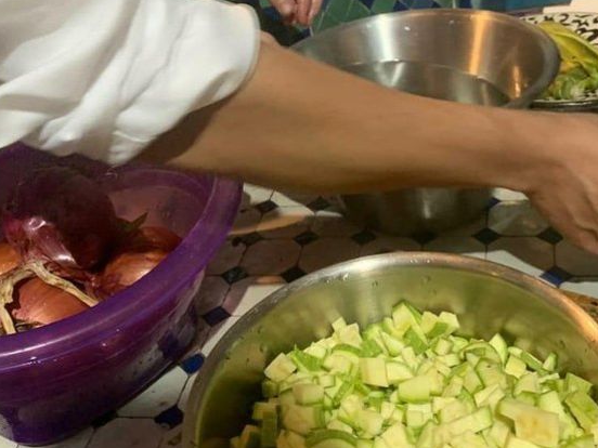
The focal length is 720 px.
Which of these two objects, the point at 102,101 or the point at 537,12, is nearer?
the point at 102,101

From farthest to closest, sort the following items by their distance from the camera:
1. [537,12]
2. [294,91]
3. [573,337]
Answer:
[537,12] > [573,337] > [294,91]

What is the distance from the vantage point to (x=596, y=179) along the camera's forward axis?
0.52 m

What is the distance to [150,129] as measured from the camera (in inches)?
15.1

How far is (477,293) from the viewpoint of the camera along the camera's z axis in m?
0.64

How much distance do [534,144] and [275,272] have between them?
1.19 ft

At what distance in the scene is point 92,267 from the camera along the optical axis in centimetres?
68

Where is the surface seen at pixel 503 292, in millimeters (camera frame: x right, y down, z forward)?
(175, 59, 621)

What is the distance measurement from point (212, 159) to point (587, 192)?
0.28 m

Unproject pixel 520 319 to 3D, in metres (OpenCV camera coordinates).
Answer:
(0.19, 0.08, 0.63)

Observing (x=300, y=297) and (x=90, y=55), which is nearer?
(x=90, y=55)

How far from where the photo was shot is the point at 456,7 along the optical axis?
136cm

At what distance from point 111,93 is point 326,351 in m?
0.37

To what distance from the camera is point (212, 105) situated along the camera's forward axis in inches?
16.1

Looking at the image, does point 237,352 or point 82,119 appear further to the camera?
point 237,352

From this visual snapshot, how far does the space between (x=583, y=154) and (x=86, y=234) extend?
43 cm

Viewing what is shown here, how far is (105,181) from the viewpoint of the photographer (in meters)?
0.77

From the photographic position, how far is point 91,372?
583 mm

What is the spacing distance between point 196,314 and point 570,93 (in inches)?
21.2

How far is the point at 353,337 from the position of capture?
662mm

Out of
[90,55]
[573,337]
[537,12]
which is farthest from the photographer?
[537,12]

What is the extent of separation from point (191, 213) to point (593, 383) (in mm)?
405

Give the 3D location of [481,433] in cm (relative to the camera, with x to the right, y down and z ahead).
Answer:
(14, 17, 57)
